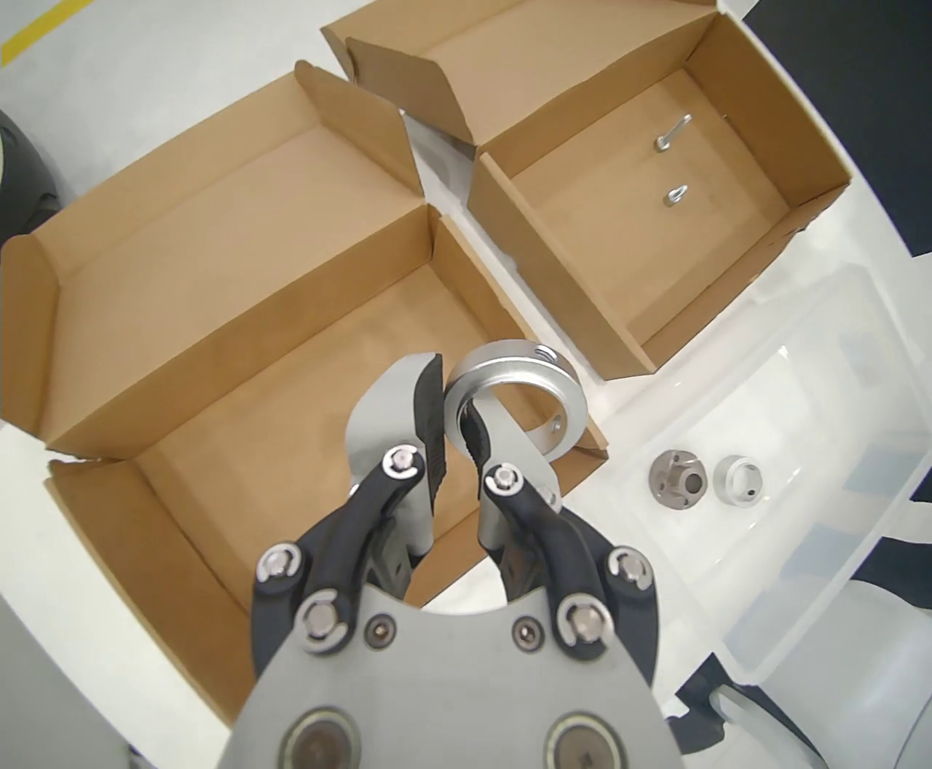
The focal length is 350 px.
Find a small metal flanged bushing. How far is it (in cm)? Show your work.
Pixel: (678, 479)
Endpoints: (656, 497), (699, 460)
Size in pixels = sqrt((699 - 656)^2 + (497 - 460)^2) = 57 px
True size ≈ 5.2 cm
Distance = focal length * true size / size in pixels = 350 * 5.2 / 57 = 31.9 cm
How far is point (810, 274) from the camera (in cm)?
36.6
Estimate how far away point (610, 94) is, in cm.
31.2
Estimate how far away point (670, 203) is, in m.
0.340
